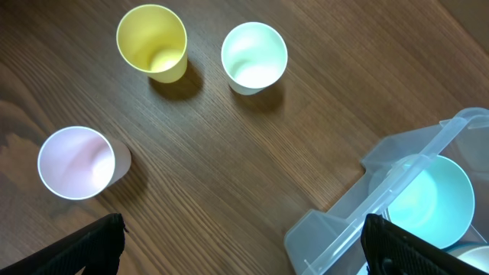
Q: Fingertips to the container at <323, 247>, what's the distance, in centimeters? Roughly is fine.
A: About 19 cm.
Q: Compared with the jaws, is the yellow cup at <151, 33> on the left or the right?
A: Left, no doubt.
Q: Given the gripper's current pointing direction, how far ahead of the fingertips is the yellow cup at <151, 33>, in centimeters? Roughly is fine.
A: It's 28 cm.
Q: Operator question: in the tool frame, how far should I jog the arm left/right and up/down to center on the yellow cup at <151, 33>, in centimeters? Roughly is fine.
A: Move the gripper 12 cm to the left and 5 cm up.
